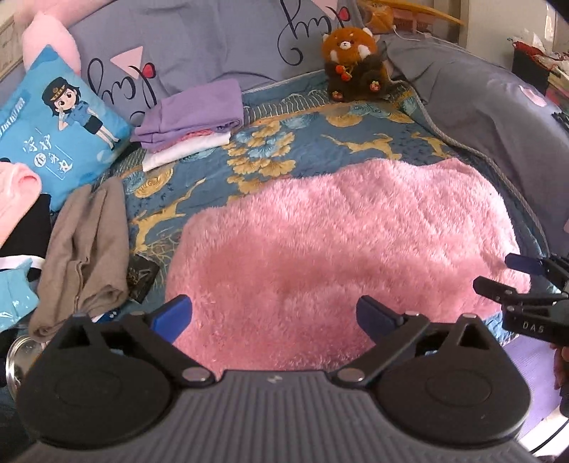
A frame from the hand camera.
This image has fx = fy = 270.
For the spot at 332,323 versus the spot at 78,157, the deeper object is the spot at 78,157.
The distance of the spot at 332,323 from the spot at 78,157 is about 687 mm.
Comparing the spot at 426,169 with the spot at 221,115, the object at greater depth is the spot at 221,115.
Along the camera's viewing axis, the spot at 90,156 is 542 mm out.
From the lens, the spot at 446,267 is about 244 mm away.
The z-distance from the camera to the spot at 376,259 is 267 mm.
